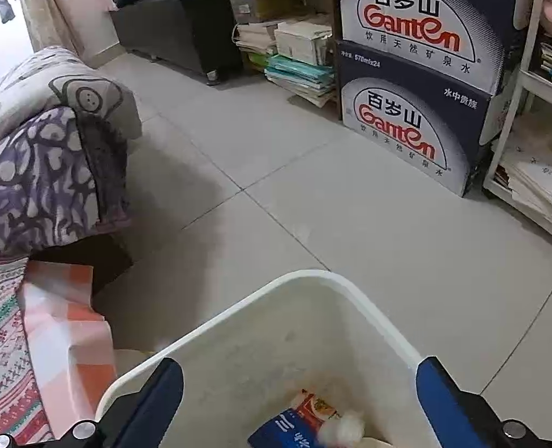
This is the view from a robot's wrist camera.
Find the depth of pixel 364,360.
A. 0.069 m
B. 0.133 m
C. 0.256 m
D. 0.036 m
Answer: C
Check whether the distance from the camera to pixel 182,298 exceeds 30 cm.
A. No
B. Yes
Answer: B
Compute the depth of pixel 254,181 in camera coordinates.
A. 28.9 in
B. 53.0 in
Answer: A
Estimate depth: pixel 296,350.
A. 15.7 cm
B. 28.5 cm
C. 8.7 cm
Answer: B
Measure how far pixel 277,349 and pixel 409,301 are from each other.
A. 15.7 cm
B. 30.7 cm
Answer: B
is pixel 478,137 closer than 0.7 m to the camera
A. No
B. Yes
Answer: B
